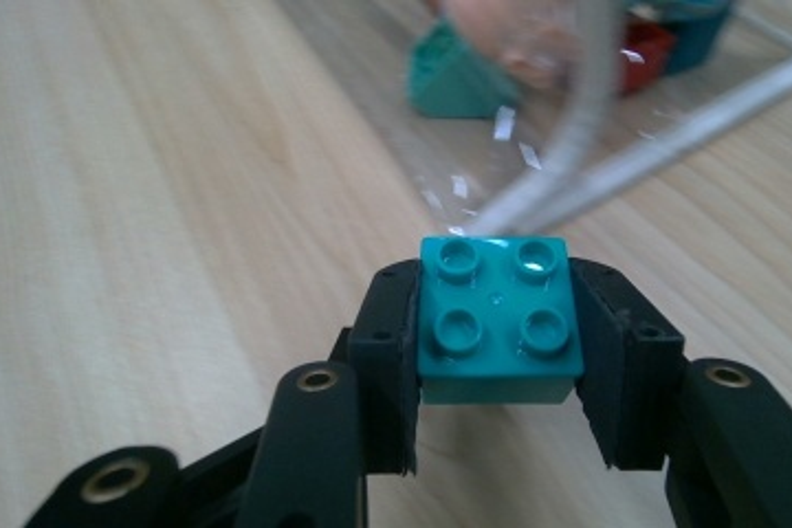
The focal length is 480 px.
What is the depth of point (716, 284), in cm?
15.1
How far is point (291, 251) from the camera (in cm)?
15.5
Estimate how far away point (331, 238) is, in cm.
15.8
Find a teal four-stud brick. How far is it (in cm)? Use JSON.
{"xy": [498, 350], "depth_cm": 8.8}
